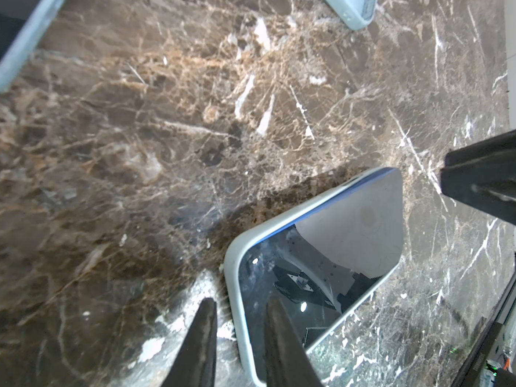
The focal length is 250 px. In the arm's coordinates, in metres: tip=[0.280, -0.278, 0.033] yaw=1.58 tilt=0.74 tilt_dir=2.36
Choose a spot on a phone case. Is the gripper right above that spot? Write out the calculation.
Phone case: pixel (231, 276)
Where the gripper would land: (208, 290)
Offset right in the picture ≈ 0.008 m
Offset up in the picture ≈ 0.007 m
Picture right, in the arm's axes = (cos(yaw), sin(yaw)) = (cos(1.58), sin(1.58)) = (-0.009, 1.000)
Picture up, in the arm's axes = (-sin(yaw), cos(yaw)) = (-1.000, -0.009)
Move = offset right · picture right + offset up · picture up = 0.008 · (-0.009, 1.000) + 0.007 · (-1.000, -0.009) = (-0.007, 0.008) m
Target = tip + move = (0.280, -0.278) + (-0.007, 0.008) = (0.273, -0.270) m
Distance to move = √((-0.007)² + 0.008²) = 0.011 m
Lined up (within 0.02 m)? 0.011 < 0.02, so yes
